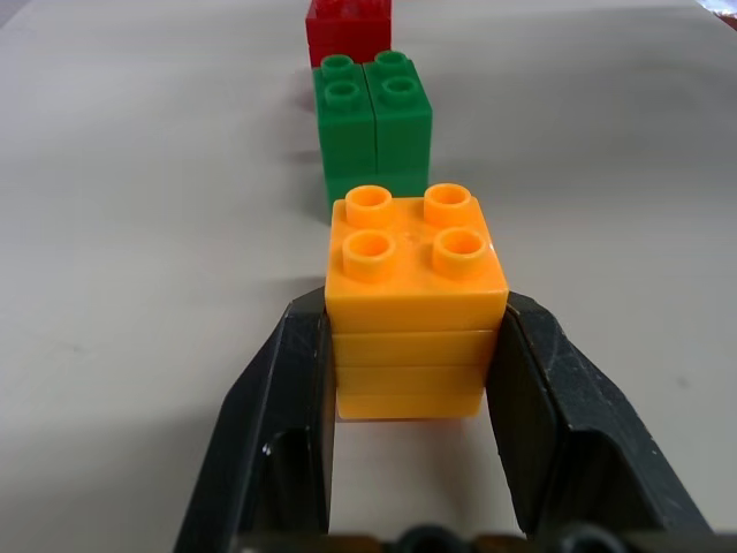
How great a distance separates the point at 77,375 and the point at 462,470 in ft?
0.303

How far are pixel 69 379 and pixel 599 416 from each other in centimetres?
11.4

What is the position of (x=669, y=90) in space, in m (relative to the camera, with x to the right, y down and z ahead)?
(0.126, -0.079, 0.188)

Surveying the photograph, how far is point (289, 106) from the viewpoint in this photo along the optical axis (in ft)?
0.620

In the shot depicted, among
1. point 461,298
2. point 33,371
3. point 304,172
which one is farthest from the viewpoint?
point 304,172

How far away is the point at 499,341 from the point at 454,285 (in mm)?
16

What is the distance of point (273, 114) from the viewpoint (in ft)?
0.609

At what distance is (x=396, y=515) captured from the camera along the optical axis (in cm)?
8.3

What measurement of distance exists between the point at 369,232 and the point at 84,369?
81mm

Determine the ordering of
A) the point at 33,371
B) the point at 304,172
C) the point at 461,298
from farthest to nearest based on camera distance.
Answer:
the point at 304,172
the point at 33,371
the point at 461,298

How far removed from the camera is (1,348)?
11.5 centimetres

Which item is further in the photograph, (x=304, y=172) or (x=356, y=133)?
(x=304, y=172)

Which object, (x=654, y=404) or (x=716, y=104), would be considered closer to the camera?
(x=654, y=404)

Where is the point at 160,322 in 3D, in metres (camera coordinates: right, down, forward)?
(-0.054, 0.011, 0.119)

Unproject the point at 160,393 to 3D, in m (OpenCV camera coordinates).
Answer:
(-0.048, 0.027, 0.105)

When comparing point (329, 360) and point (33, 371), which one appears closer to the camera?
point (329, 360)

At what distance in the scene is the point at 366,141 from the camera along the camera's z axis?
4.83 inches

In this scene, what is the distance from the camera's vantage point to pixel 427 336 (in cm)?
8.4

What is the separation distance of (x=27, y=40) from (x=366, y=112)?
24.0cm

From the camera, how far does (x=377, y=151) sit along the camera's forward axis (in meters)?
0.125

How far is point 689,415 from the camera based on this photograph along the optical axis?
95mm

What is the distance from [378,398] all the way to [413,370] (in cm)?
1.1

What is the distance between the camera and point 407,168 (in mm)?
130
